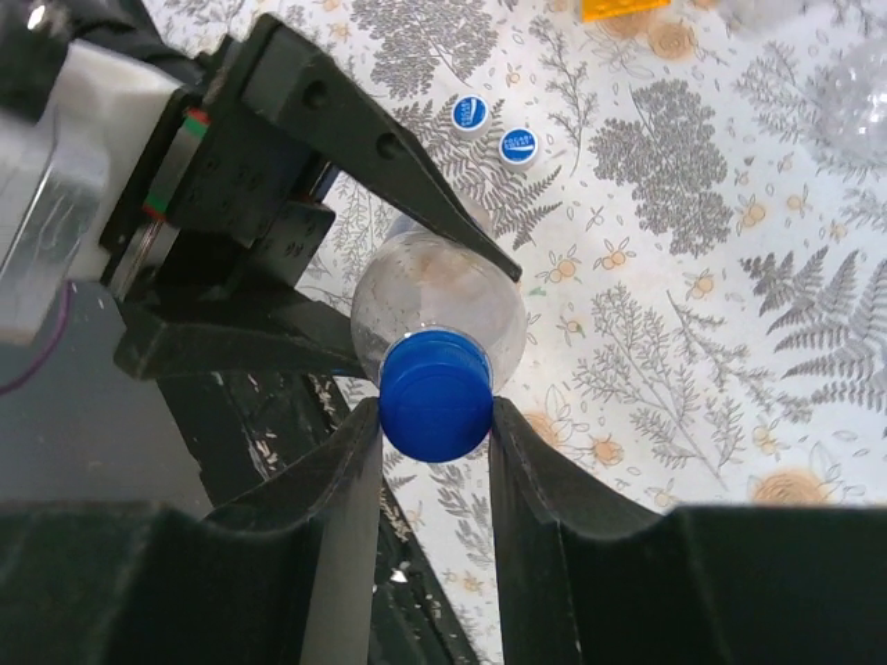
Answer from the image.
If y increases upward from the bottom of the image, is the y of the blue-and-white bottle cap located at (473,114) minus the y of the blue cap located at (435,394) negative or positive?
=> Positive
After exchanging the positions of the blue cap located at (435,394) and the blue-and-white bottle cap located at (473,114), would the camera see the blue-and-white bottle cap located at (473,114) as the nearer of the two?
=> Yes
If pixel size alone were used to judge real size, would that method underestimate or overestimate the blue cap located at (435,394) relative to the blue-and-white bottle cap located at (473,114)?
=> Overestimate
